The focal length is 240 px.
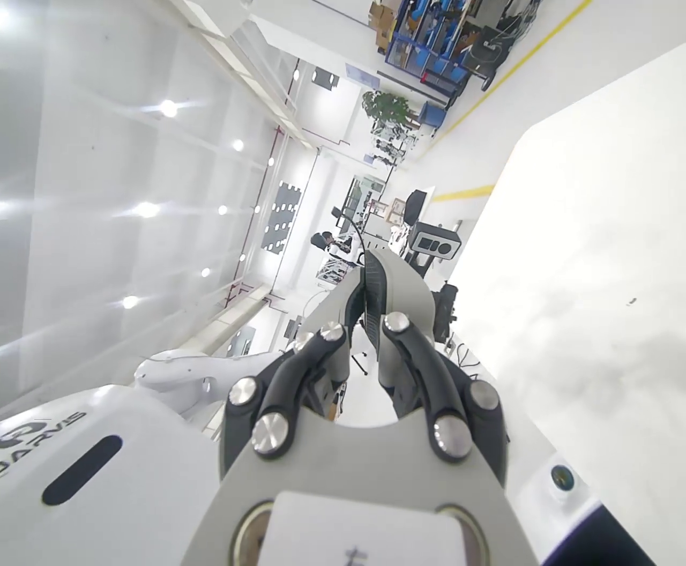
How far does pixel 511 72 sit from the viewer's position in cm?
264.1

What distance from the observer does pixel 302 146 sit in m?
6.926

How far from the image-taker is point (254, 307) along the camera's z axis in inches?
268.08

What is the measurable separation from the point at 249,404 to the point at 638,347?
404mm

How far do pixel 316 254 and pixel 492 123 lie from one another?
18.140 ft

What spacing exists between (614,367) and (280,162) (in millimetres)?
7768

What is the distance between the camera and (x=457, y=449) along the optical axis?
0.176 ft

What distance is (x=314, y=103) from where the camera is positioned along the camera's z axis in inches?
256.14

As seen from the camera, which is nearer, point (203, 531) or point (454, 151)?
point (203, 531)

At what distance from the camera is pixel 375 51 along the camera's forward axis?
3976 mm

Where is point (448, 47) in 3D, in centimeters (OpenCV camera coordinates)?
(124.1, -315.0, 347.8)

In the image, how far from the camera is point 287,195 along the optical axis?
7.011m

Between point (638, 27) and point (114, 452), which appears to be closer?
point (114, 452)

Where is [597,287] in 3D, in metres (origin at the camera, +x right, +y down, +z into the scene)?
(0.331, 0.031, 0.338)

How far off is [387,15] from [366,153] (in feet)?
10.437

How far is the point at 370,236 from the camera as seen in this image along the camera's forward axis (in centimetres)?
354.2

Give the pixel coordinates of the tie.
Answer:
(358, 236)

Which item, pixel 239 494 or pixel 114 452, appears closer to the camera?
pixel 239 494
